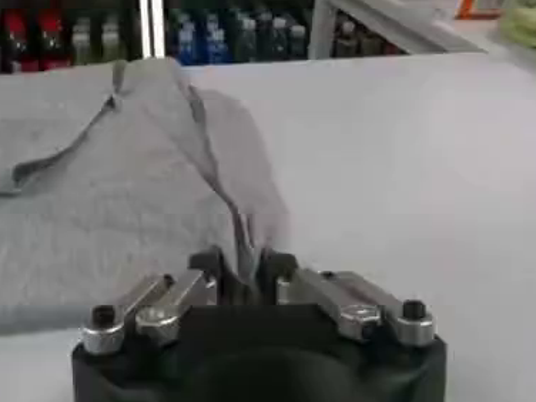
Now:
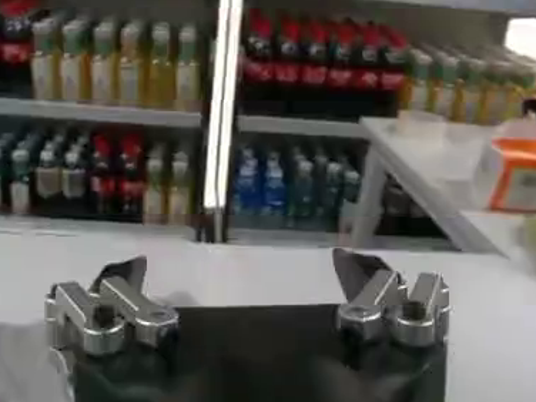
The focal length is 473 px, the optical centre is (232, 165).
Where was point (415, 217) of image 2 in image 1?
hidden
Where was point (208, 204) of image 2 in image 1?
hidden
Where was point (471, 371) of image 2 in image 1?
[486, 147]
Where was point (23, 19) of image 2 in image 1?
out of view
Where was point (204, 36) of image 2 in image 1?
out of view
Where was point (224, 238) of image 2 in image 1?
hidden
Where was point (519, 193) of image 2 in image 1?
out of view
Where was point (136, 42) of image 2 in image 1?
out of view
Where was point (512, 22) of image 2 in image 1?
out of view
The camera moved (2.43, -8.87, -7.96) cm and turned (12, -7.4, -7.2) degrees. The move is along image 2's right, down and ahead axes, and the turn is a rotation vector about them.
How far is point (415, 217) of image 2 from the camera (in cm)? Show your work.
Same point in image 1: hidden, so can't triangulate
Depth ~ 136.7 cm
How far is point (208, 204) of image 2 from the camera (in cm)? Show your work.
Same point in image 1: hidden, so can't triangulate
Depth ~ 120.8 cm
